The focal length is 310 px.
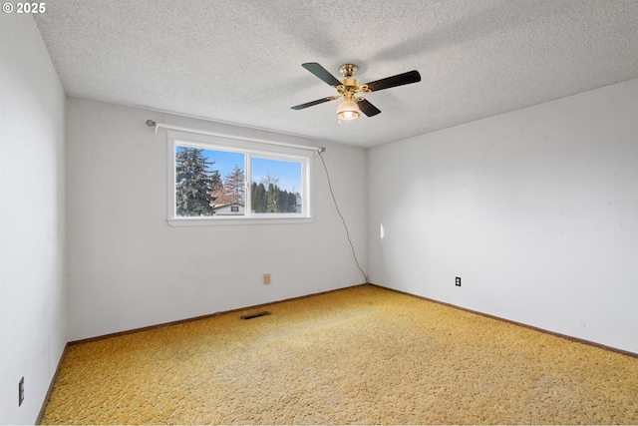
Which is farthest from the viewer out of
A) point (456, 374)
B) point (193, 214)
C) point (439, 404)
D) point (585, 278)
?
point (193, 214)

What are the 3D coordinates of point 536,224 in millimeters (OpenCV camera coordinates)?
(2178, 120, 3064)

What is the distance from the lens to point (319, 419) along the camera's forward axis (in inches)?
67.8

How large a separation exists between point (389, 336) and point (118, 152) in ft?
10.3

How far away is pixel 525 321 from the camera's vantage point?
3.13 metres

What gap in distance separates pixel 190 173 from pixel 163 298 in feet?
4.53

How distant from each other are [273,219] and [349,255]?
1428 mm

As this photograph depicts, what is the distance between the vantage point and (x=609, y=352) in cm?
253

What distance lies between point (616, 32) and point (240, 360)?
3.33 m

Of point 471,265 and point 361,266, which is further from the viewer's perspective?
point 361,266

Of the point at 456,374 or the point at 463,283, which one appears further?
the point at 463,283

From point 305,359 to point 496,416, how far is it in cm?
131

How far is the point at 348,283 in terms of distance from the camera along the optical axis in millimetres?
4711

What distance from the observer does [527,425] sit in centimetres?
167

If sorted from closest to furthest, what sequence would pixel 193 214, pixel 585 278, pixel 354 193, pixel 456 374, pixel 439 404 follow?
pixel 439 404, pixel 456 374, pixel 585 278, pixel 193 214, pixel 354 193

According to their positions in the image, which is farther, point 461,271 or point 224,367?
point 461,271

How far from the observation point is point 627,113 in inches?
99.5

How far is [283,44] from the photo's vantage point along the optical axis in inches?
76.5

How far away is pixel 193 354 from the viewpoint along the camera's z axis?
2.51 m

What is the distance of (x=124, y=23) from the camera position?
1734 millimetres

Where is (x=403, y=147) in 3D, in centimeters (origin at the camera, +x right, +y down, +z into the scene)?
(121, -94, 439)

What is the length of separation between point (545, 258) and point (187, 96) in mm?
3724

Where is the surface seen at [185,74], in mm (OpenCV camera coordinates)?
(-1018, -1060, 2346)
